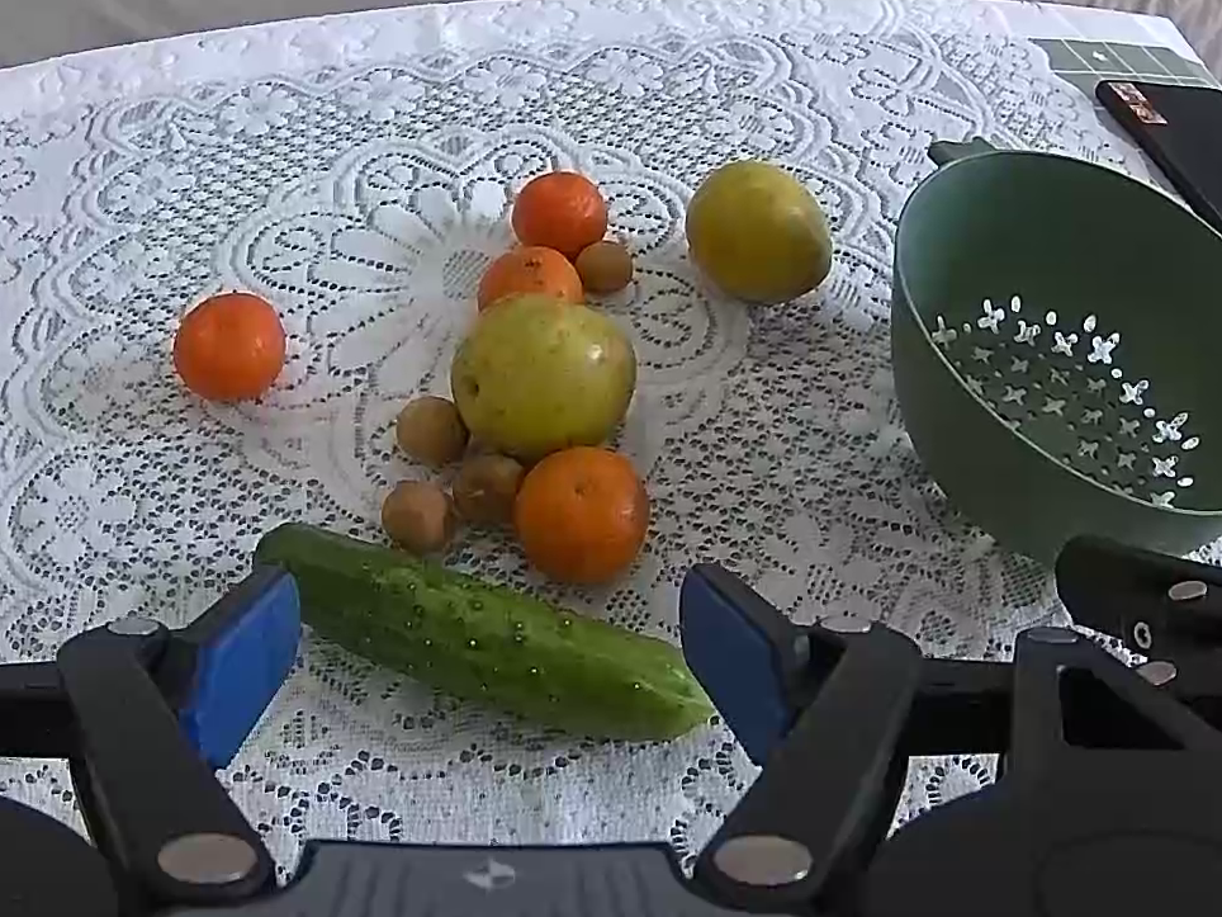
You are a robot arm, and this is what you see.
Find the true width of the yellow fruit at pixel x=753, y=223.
0.067 m.
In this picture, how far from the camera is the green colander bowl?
0.387 m.
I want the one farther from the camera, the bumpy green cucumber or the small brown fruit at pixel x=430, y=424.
The small brown fruit.
